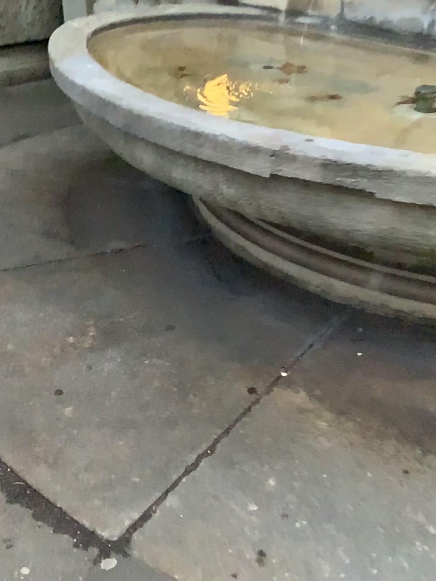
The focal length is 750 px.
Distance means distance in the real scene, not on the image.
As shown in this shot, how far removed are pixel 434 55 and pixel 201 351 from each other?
158 centimetres

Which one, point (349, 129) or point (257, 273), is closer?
point (257, 273)

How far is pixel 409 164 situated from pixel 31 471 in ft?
4.08

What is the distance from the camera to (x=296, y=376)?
238 centimetres

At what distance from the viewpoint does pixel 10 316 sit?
2657 mm

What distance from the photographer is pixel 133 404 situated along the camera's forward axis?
7.40ft

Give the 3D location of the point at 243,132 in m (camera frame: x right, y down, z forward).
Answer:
(0.07, -0.43, 2.00)

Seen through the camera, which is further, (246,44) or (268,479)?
(246,44)

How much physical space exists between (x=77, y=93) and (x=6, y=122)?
7.79ft

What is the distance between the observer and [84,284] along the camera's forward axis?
113 inches

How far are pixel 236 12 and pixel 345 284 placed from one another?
160 centimetres

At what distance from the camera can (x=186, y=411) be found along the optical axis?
7.31 ft

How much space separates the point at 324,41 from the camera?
134 inches

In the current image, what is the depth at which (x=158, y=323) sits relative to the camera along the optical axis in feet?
8.63

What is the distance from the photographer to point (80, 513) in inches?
74.0

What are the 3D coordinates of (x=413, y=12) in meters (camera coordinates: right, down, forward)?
(0.80, -1.14, 3.06)

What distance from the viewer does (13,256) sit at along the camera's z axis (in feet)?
10.0

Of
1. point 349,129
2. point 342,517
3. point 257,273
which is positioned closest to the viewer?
point 342,517

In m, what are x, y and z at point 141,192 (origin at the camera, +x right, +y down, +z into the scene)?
(-0.37, -0.48, 3.61)

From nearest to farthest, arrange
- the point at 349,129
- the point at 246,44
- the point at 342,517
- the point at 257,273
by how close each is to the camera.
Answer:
the point at 342,517 → the point at 257,273 → the point at 349,129 → the point at 246,44

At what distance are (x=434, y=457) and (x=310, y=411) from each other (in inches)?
14.1

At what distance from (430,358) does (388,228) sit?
73 cm
